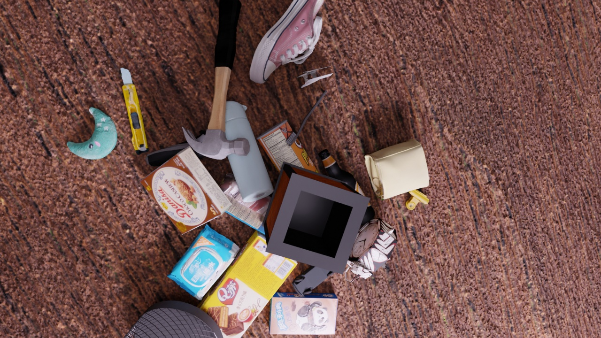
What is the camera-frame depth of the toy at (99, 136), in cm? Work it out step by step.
Edge pixels: (109, 116), (82, 158)
Physical span across the view: about 10.1 cm
Span in pixels = sqrt((109 - 82)^2 + (158 - 116)^2) = 50 px
Focal length: about 430 px
Depth = focal length * physical span / span in pixels = 430 * 10.1 / 50 = 86.9 cm
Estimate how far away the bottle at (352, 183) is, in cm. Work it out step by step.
Edge pixels: (323, 150), (370, 220)
Physical span across the view: about 18.7 cm
Span in pixels = sqrt((370 - 323)^2 + (220 - 150)^2) = 84 px
Depth = focal length * physical span / span in pixels = 430 * 18.7 / 84 = 95.7 cm
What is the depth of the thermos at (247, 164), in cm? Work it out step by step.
Edge pixels: (226, 101), (259, 199)
Physical span across the view: about 21.0 cm
Span in pixels = sqrt((259 - 226)^2 + (199 - 101)^2) = 103 px
Depth = focal length * physical span / span in pixels = 430 * 21.0 / 103 = 87.7 cm
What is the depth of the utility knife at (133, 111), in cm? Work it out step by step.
Edge pixels: (124, 68), (140, 153)
Physical span across the view: about 17.9 cm
Span in pixels = sqrt((140 - 124)^2 + (153 - 68)^2) = 86 px
Depth = focal length * physical span / span in pixels = 430 * 17.9 / 86 = 89.5 cm
